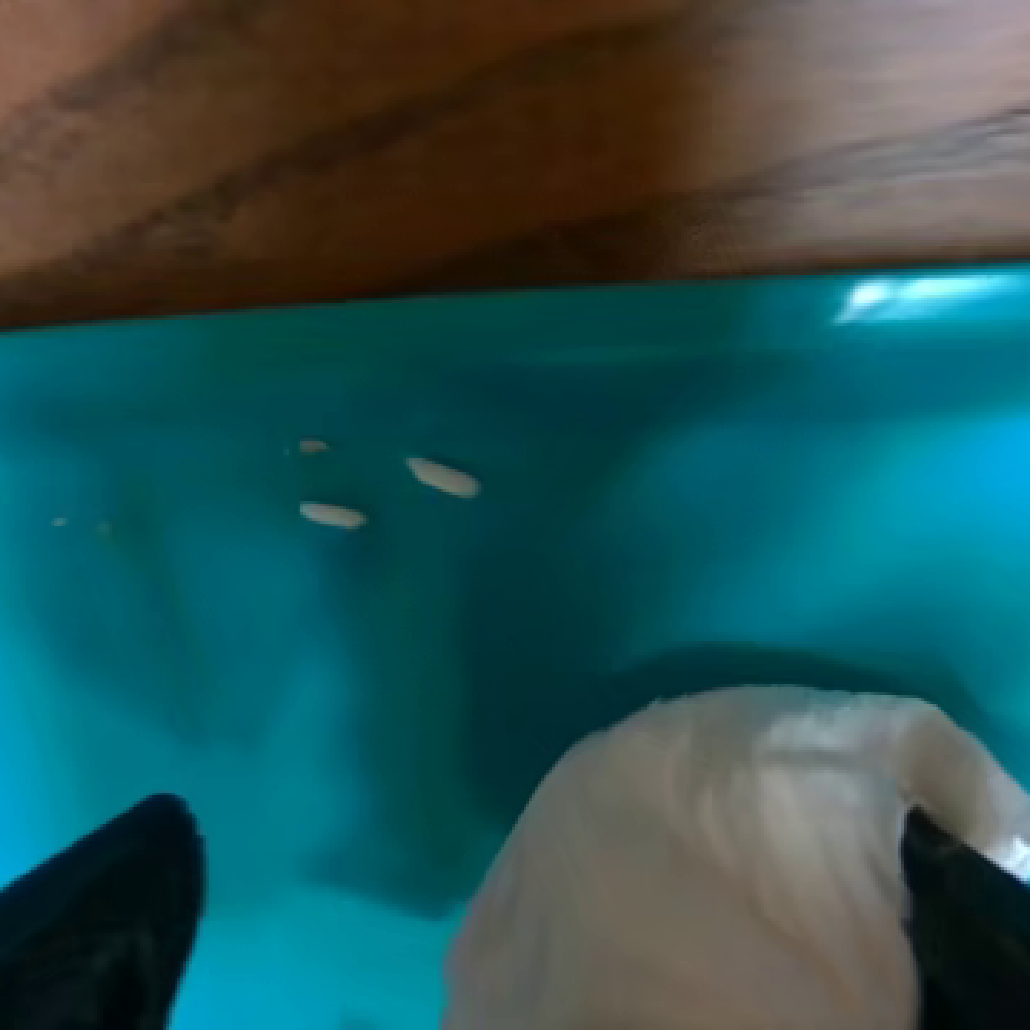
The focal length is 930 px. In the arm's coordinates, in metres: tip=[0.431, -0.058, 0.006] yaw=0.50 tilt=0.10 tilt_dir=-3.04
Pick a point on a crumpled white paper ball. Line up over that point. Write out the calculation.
Crumpled white paper ball: pixel (731, 862)
Going straight down, the gripper lands at: (523, 847)
Error right in the image ≈ 0.019 m
Error up in the image ≈ 0.008 m
Image right, in the arm's axes = (cos(yaw), sin(yaw)) = (cos(0.50), sin(0.50)) = (0.878, 0.479)
Image up, in the arm's axes = (-sin(yaw), cos(yaw)) = (-0.479, 0.878)
Move = error right * image right + error up * image up = 0.019 * (0.878, 0.479) + 0.008 * (-0.479, 0.878) = (0.013, 0.016) m
Goal = tip + move = (0.431, -0.058) + (0.013, 0.016) = (0.444, -0.042) m
Distance to move = sqrt(0.013^2 + 0.016^2) = 0.021 m
Lined up to begin with (within 0.02 m)? 0.021 >= 0.02, so no
